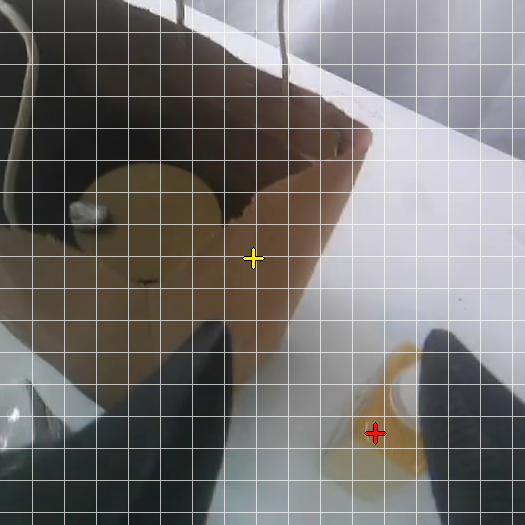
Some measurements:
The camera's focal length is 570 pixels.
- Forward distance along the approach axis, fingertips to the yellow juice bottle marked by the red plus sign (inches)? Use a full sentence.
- Depth-wise, along the approach, the yellow juice bottle marked by the red plus sign lies in front of the fingers by 7.6 inches.
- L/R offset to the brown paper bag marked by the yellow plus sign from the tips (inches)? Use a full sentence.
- Seen from the wrist camera, the brown paper bag marked by the yellow plus sign is offset from the fingertips by 1.5 inches left.
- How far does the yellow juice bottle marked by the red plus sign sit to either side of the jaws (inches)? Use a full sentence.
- To line the gripper up with the yellow juice bottle marked by the red plus sign, it needs to move 1.2 inches right.
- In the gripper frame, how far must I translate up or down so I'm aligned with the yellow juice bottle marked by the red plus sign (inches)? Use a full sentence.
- Looking through the wrist camera, the vertical separation between the gripper's forward line and the yellow juice bottle marked by the red plus sign is 7.2 inches down.
